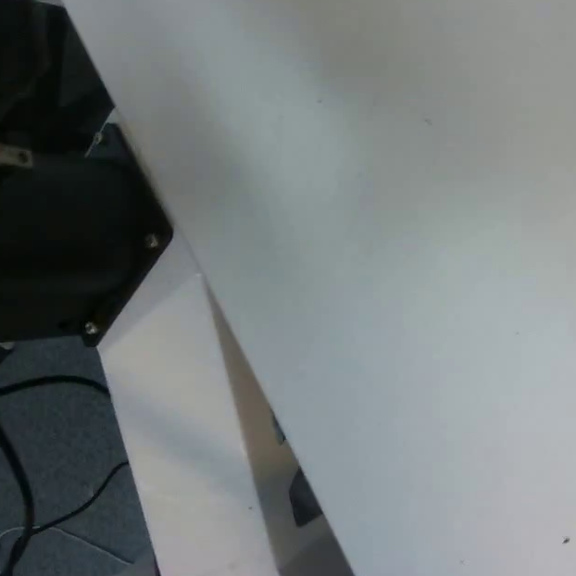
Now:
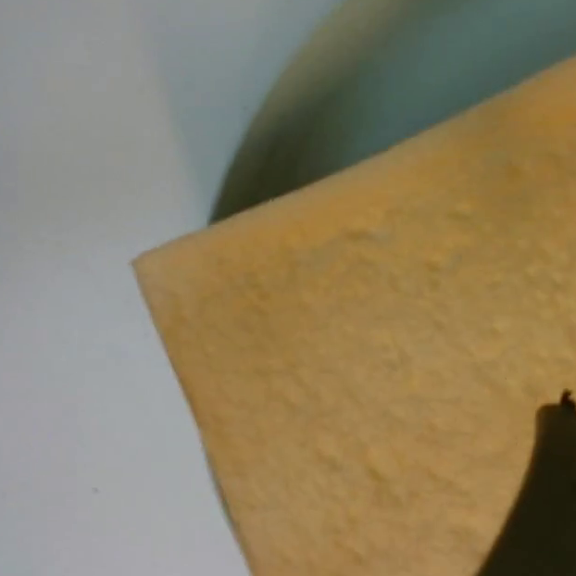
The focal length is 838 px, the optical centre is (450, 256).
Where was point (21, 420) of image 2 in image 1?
[523, 348]
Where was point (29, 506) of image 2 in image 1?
[528, 419]
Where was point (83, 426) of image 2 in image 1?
out of view
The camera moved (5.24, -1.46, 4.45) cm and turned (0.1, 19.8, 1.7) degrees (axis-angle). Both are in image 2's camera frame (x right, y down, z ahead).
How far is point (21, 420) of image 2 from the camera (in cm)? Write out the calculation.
Match in image 1: (523, 348)
Lens distortion: small
Without the rotation = (523, 348) rotated by (-0.1, -19.8, -1.7) degrees = (231, 354)
Parallax in x = 231 - 21 = 210 px
Pixels from centre = 231 - 450 = -219 px
Depth = (focal length * move right - pixels from centre * move ahead) / parallax = (838 * 5.24 - (-219) * 4.45) / 210 = (4391.12 - (-974.55)) / 210 = 5365.67 / 210 = 25.6 cm
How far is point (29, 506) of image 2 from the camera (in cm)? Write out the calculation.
Match in image 1: (528, 419)
Lens distortion: small
Without the rotation = (528, 419) rotated by (-0.1, -19.8, -1.7) degrees = (239, 427)
Parallax in x = 239 - 29 = 210 px
Pixels from centre = 239 - 450 = -211 px
Depth = (focal length * move right - pixels from centre * move ahead) / parallax = (838 * 5.24 - (-211) * 4.45) / 210 = (4391.12 - (-938.95)) / 210 = 5330.07 / 210 = 25.4 cm
